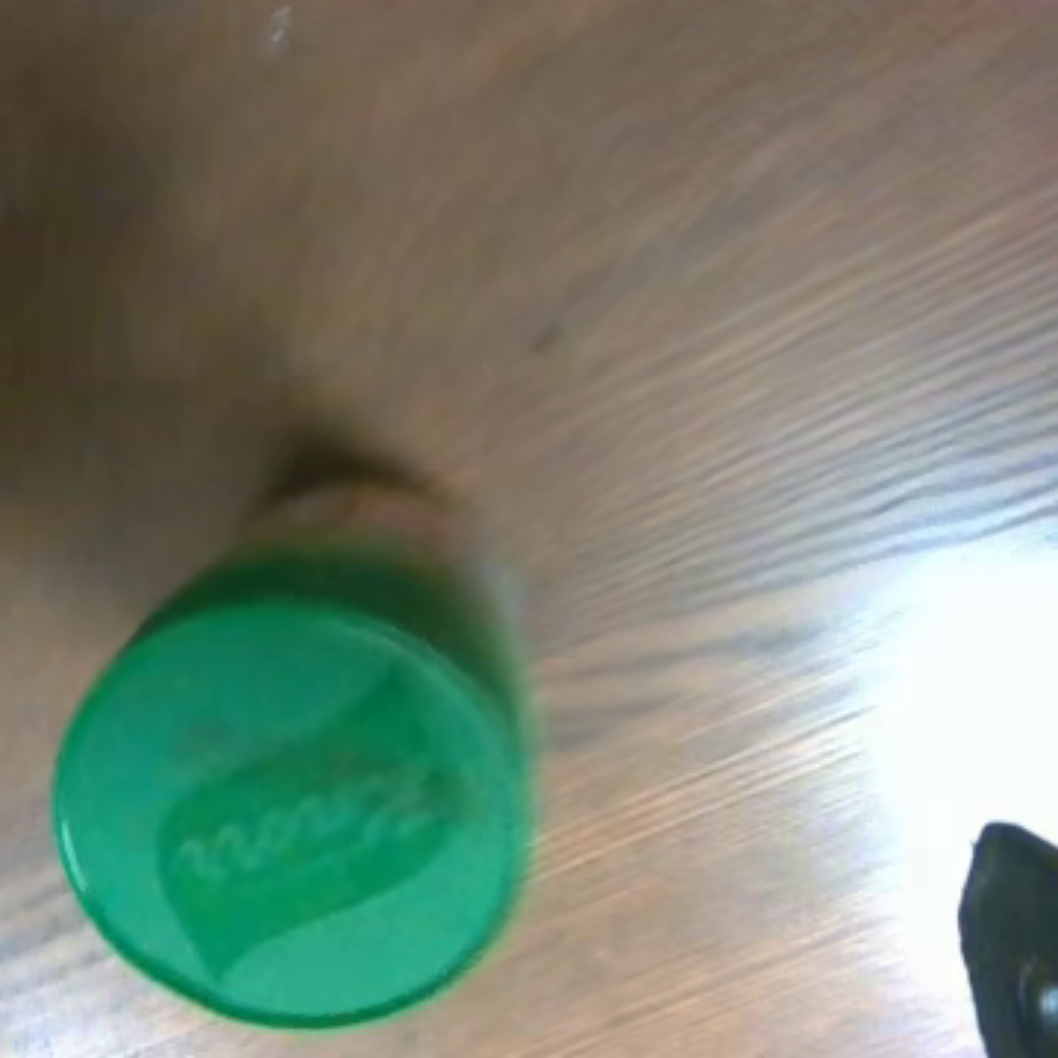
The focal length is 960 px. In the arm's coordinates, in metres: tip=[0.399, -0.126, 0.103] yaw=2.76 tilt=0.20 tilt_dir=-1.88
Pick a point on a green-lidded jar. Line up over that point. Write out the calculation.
Green-lidded jar: at (295, 792)
Going straight down, the gripper lands at: (476, 745)
Error right in the picture ≈ -0.024 m
Error up in the picture ≈ -0.007 m
Picture right, in the arm's axes = (cos(yaw), sin(yaw)) = (cos(2.76), sin(2.76)) = (-0.928, 0.372)
Picture up, in the arm's axes = (-sin(yaw), cos(yaw)) = (-0.372, -0.928)
Move = error right * picture right + error up * picture up = -0.024 * (-0.928, 0.372) + (-0.007) * (-0.372, -0.928) = (0.025, -0.002) m
New position = tip + move = (0.399, -0.126) + (0.025, -0.002) = (0.424, -0.128) m
Length of the move = sqrt(0.025^2 + (-0.002)^2) = 0.025 m
Already lined up (within 0.02 m)? 0.025 >= 0.02, so no
